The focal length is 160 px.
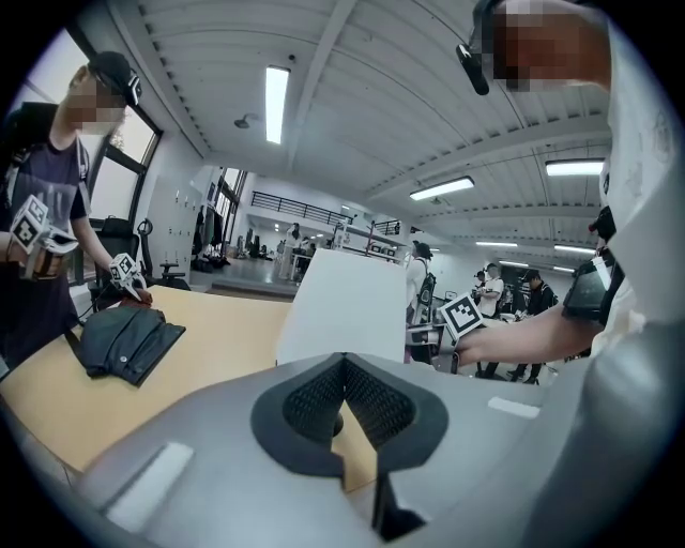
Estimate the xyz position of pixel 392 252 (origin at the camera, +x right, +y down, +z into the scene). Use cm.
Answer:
(129.1, -55.8, 388.9)

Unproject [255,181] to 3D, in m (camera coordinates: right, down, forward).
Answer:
(-2.722, -2.988, 4.408)

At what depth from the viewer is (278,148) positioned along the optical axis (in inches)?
92.09

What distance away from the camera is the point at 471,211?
2988mm

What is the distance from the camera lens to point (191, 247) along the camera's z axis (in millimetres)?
2229

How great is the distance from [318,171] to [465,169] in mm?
2746

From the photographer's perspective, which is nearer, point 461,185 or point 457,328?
point 457,328

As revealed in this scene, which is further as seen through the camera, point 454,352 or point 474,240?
point 474,240

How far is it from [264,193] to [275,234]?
4.707 feet

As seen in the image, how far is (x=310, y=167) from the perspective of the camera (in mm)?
2936

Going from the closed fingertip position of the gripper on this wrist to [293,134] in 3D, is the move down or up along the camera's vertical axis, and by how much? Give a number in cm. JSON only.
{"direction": "up", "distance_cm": 197.5}

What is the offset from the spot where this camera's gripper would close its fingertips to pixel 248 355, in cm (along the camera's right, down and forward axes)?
(-29.9, 20.7, 33.3)

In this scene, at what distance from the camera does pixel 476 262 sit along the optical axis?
3.920m

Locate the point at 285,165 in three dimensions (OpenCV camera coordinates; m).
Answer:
(-1.158, -2.301, 2.926)

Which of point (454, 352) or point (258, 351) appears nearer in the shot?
point (454, 352)

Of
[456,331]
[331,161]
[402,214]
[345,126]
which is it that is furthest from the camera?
[402,214]

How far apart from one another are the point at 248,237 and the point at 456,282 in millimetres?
6932

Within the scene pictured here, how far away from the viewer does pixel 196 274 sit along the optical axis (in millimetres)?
2570

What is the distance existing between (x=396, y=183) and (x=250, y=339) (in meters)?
3.259

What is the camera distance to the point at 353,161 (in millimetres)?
2498

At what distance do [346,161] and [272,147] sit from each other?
1358mm

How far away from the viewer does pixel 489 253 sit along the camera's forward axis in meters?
3.662

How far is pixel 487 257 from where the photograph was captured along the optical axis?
370.2 centimetres

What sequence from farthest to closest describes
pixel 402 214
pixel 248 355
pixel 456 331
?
pixel 402 214, pixel 248 355, pixel 456 331

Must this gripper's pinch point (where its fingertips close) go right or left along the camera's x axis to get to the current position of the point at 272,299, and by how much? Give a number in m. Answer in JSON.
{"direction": "left", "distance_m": 1.308}

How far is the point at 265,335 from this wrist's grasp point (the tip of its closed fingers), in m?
0.602

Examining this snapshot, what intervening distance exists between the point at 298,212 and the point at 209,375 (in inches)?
208.29
